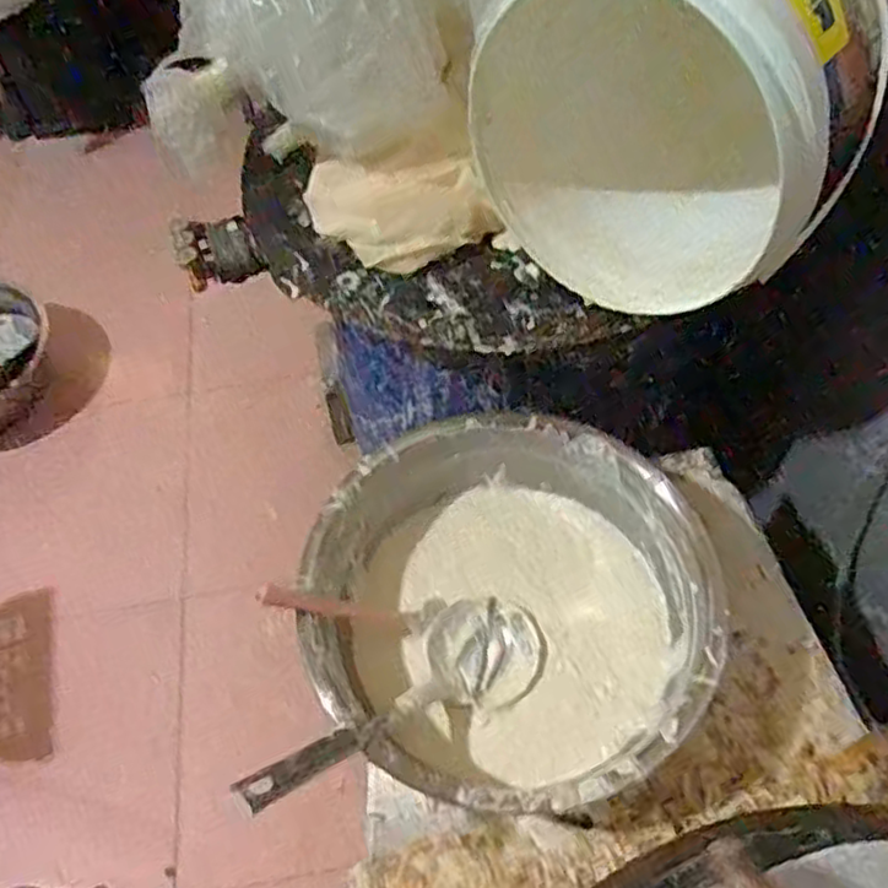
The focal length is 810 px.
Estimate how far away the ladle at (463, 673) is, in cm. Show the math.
Endpoints: (230, 788), (535, 619)
Physical size: about 31.3 cm
Size in the image = sqrt((535 - 230)^2 + (788 - 619)^2) = 349 px
Distance from the camera = focal length * physical size / size in the image = 810 * 31.3 / 349 = 72.6 cm
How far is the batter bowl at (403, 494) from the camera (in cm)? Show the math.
Endpoints: (295, 619), (728, 616)
Physical size: about 43.0 cm
Size in the image = sqrt((728 - 295)^2 + (619 - 616)^2) = 433 px
Distance from the camera = focal length * physical size / size in the image = 810 * 43.0 / 433 = 80.4 cm
